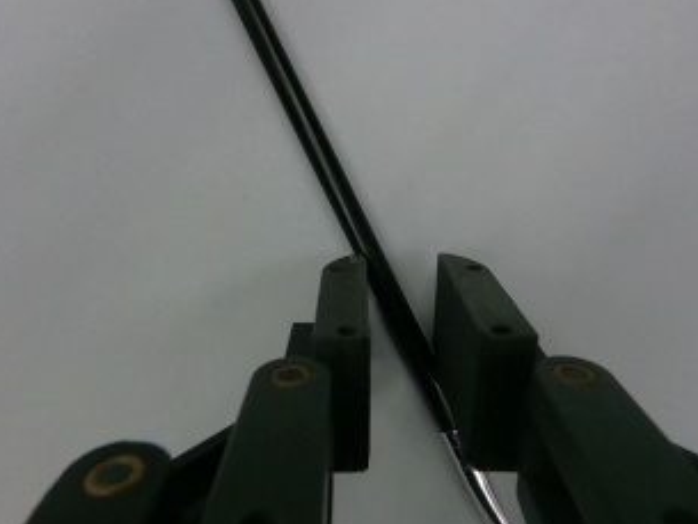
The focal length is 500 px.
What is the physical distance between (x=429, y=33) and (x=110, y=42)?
7.0 cm

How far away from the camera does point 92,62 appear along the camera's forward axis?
0.363 ft

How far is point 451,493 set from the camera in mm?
110

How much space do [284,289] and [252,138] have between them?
1.34 inches

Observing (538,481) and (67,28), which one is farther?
(67,28)

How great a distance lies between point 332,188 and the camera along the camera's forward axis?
4.29 inches

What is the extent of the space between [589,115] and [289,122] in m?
0.067

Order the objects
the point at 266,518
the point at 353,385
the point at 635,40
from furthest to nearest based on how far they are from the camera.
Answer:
1. the point at 635,40
2. the point at 353,385
3. the point at 266,518

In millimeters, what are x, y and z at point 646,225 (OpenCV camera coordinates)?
(66, -8, 109)

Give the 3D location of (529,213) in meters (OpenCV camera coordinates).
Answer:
(0.040, -0.011, 0.109)

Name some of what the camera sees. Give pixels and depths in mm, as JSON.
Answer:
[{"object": "rod", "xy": [335, 181], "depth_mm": 109}]

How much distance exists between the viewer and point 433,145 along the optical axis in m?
0.109

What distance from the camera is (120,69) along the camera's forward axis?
110 mm

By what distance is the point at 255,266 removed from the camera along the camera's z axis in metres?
0.110

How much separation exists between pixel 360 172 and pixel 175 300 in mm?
50

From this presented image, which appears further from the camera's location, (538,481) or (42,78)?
(42,78)

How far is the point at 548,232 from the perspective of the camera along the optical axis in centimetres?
10.9

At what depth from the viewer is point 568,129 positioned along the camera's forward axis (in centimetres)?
10.9
